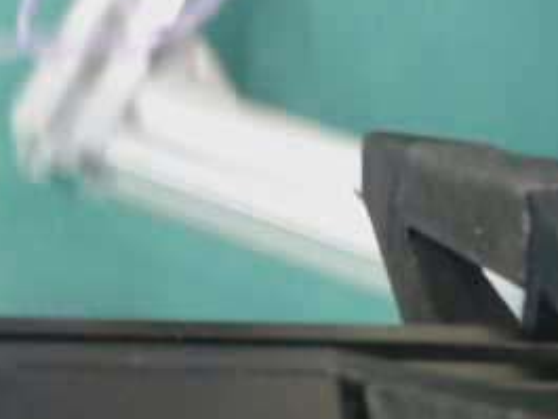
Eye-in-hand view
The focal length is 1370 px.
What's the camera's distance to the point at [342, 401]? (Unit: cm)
Close to 9.8 centimetres.
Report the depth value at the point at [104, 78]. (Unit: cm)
I'd say 41.0 centimetres.
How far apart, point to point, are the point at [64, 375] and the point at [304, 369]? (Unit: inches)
It comes to 0.7 inches.
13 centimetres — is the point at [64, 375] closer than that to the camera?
Yes.
